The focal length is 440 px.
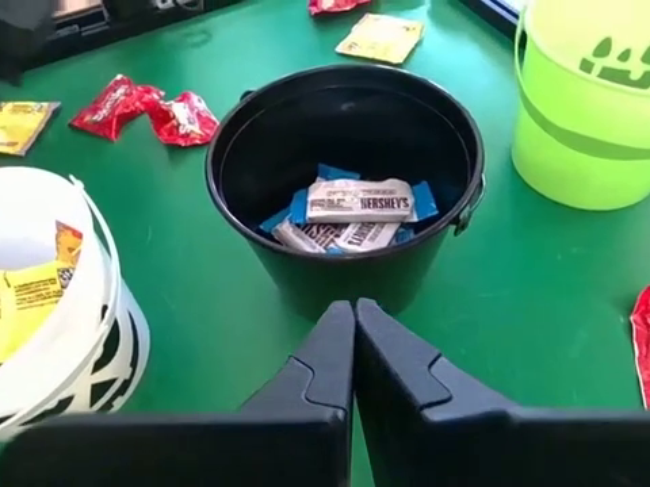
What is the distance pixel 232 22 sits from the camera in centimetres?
54.6

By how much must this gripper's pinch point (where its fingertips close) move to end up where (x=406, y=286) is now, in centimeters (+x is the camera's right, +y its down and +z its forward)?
(3.9, 0.6, 14.4)

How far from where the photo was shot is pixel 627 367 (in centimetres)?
27.0

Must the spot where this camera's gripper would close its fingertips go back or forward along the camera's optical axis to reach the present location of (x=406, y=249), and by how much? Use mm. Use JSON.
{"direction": "forward", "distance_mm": 89}

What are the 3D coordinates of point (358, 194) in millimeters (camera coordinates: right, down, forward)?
(22, -32, 289)

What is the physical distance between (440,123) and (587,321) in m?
0.161

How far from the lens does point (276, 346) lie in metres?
0.297

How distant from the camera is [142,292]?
0.329 m

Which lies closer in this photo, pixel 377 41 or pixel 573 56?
pixel 573 56

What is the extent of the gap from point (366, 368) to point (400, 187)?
0.221 meters

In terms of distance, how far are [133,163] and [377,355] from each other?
1.310 feet

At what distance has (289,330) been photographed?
303 mm

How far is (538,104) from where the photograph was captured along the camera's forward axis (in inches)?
11.40

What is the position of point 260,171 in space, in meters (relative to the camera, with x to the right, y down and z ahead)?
(-0.043, -0.048, 0.294)

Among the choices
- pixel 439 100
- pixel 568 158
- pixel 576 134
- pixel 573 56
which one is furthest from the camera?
pixel 573 56

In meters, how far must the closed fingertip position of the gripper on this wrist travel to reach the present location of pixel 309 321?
0.200

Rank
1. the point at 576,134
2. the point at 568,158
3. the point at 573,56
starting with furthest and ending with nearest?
the point at 573,56
the point at 568,158
the point at 576,134

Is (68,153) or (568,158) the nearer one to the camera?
(568,158)

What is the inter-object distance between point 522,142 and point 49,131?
0.456 metres

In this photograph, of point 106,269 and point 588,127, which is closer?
point 106,269

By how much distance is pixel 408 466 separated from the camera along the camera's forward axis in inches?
2.47

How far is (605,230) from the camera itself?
12.91 inches

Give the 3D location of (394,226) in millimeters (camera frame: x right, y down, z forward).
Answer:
(44, -11, 283)

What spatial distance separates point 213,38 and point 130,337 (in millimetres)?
402

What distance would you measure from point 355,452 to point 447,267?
0.142 m

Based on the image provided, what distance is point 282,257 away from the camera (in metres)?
0.208

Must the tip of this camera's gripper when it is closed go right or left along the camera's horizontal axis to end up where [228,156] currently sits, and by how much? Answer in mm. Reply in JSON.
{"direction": "left", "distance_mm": 65}
